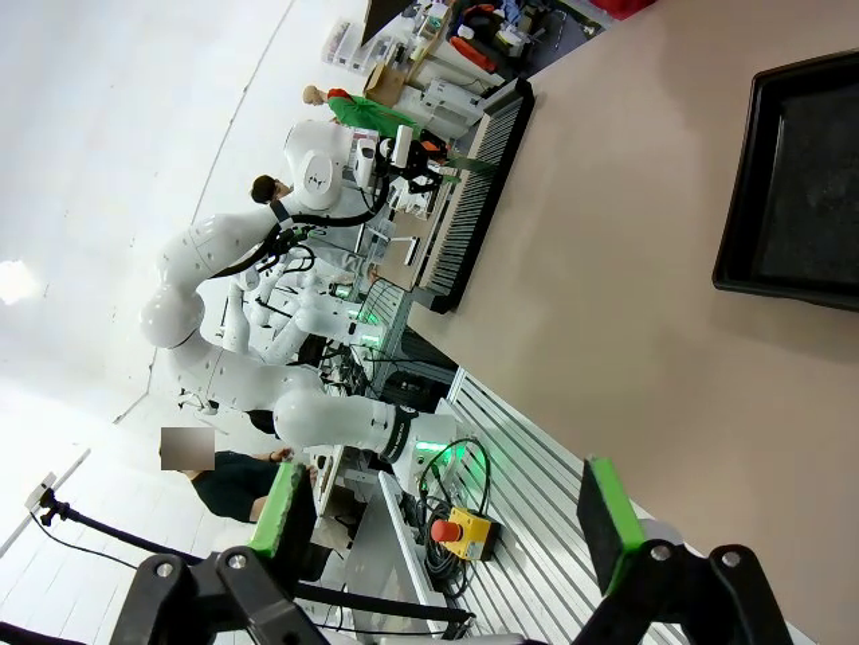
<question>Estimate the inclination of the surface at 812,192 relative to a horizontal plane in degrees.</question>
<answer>Approximately 2°.</answer>
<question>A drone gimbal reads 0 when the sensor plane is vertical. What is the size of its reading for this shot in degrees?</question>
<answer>Approximately 16°.</answer>
